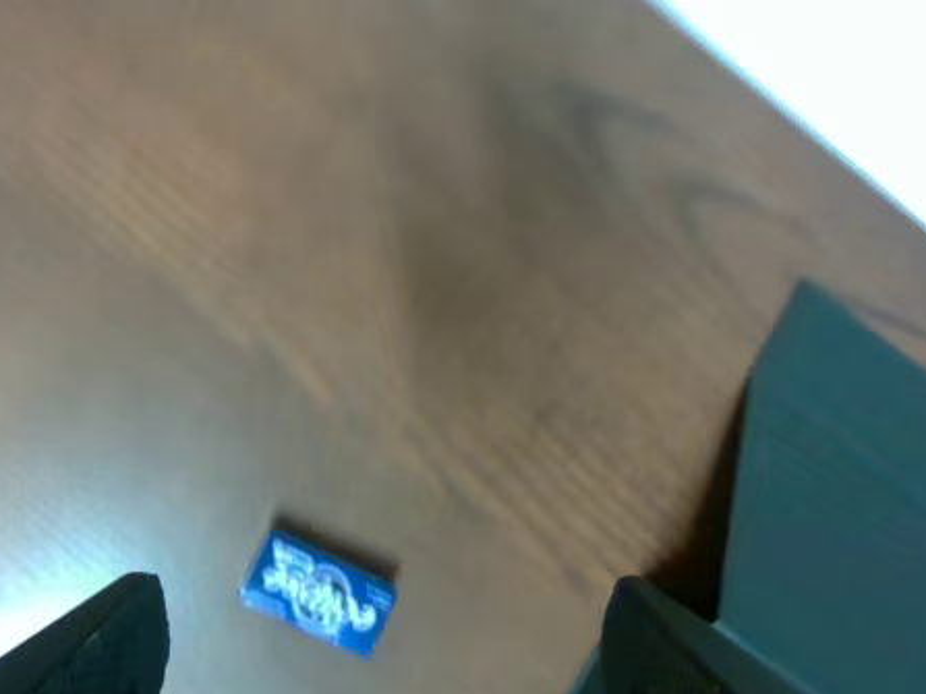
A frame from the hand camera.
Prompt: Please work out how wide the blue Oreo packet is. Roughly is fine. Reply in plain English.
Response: I'd put it at 4 cm.

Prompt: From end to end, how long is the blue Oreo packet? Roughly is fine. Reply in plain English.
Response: 8 cm end to end.

